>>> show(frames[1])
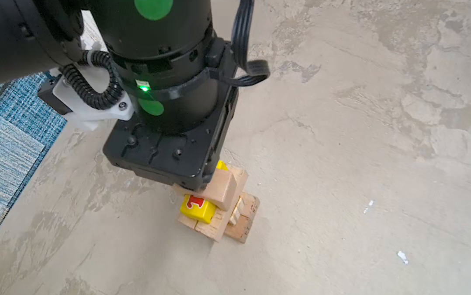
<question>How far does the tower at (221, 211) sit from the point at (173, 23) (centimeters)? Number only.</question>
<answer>21.2</answer>
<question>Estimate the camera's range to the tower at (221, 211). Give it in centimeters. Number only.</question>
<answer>30.1</answer>
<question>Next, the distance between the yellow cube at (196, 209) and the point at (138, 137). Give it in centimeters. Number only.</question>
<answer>12.8</answer>
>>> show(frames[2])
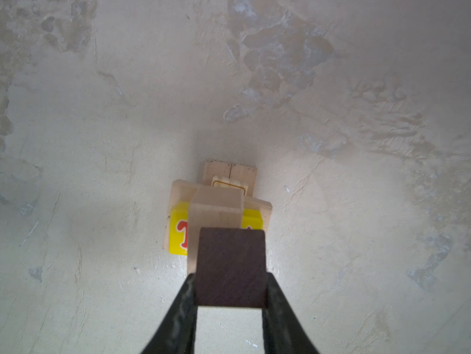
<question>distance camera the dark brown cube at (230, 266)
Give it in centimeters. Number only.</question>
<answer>8.5</answer>
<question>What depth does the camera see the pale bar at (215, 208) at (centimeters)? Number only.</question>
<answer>10.7</answer>
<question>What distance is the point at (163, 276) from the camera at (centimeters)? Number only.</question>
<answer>21.7</answer>
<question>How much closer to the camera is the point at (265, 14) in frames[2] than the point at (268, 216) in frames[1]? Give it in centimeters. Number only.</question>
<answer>16.4</answer>
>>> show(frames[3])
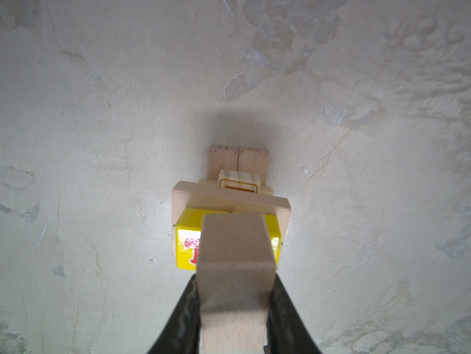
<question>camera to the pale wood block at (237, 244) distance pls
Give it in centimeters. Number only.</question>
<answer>8.2</answer>
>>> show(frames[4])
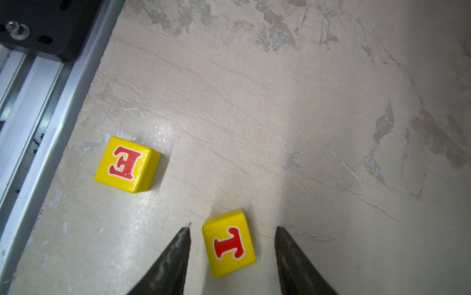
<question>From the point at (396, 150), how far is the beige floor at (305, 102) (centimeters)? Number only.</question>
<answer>8.9</answer>
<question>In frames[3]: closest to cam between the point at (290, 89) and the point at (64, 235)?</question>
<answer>point at (290, 89)</answer>
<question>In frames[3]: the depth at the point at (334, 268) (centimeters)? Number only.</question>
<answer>20.8</answer>
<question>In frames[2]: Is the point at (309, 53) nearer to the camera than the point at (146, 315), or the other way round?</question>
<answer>point at (309, 53)</answer>
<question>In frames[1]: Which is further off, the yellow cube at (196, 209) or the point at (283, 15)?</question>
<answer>point at (283, 15)</answer>
